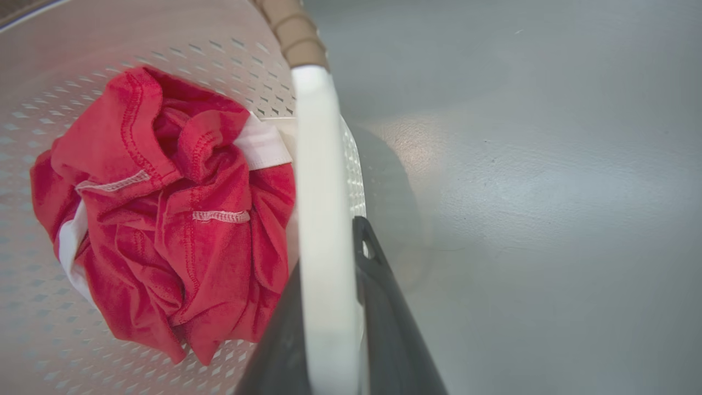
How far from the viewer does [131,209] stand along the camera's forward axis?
17.0 centimetres

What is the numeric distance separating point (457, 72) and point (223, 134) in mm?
162

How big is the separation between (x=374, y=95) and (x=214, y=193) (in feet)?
0.45

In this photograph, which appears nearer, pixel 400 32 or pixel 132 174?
pixel 132 174

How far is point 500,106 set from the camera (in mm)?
181

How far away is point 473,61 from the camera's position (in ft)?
0.60

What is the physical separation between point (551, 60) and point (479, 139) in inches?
2.65

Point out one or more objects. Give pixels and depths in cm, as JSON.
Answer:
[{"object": "red garment", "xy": [165, 208], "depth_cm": 15.8}]

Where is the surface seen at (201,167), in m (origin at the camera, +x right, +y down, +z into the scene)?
(-0.081, -0.028, 0.144)

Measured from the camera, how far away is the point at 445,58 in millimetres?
189

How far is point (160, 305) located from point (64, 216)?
0.10m

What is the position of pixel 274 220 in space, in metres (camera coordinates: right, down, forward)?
(-0.050, 0.001, 0.173)

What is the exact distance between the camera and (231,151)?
0.16m

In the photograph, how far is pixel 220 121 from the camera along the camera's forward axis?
0.497ft

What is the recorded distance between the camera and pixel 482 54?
7.14 inches

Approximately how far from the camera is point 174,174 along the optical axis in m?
0.15
